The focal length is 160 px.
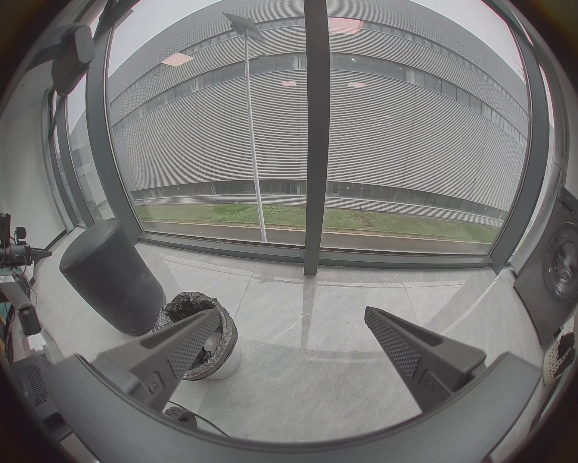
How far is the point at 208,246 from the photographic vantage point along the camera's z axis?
0.929 m

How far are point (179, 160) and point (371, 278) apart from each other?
1.209 metres

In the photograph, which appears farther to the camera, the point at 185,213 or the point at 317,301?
the point at 185,213

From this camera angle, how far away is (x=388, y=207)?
0.686 meters

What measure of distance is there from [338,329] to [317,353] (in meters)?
0.125

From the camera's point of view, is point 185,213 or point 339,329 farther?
point 185,213

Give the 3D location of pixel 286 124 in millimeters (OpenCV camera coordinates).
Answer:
(-10, -438, 564)

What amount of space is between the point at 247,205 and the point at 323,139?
51.5 cm

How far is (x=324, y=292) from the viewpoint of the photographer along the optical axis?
69.3cm

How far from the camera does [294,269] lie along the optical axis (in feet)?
2.689

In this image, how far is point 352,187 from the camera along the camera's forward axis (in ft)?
2.194

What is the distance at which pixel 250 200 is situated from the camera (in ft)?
2.578

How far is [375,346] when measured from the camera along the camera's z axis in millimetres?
463

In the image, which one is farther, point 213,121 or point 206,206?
point 206,206

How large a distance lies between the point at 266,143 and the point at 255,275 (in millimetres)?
637

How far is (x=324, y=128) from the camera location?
0.417 m

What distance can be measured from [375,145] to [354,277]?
623 millimetres

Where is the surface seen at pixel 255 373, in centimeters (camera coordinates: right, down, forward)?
(-11.2, 47.9, 41.4)

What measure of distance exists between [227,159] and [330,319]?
0.849 m

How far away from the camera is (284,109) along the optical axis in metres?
0.529

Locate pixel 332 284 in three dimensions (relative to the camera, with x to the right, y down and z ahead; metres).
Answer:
(0.214, 0.253, 0.728)
